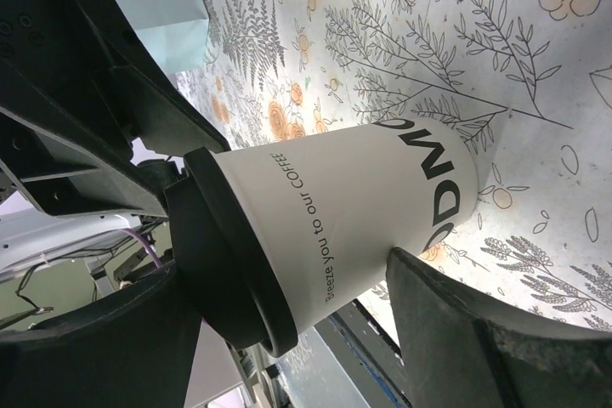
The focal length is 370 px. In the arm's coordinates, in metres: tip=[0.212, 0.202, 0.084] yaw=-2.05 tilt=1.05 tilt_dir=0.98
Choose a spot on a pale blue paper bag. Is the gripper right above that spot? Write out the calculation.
Pale blue paper bag: at (168, 21)
Where the gripper would land: (453, 181)
Error right in the picture ~ -0.366 m
Error up in the picture ~ -0.017 m (measured parallel to the ground, though from here the point appears above the landing spot)
Picture right, in the arm's axes = (cos(yaw), sin(yaw)) = (cos(-2.05), sin(-2.05)) = (-0.461, -0.887)
Picture up, in the arm's axes = (-sin(yaw), cos(yaw)) = (0.887, -0.461)
Move = error right * picture right + error up * picture up = -0.366 * (-0.461, -0.887) + (-0.017) * (0.887, -0.461) = (0.154, 0.332) m
Goal = tip + move = (0.212, 0.202) + (0.154, 0.332) = (0.366, 0.534) m
Length of the move = sqrt(0.154**2 + 0.332**2) = 0.366 m
Lined up (within 0.02 m)? 0.366 >= 0.02, so no
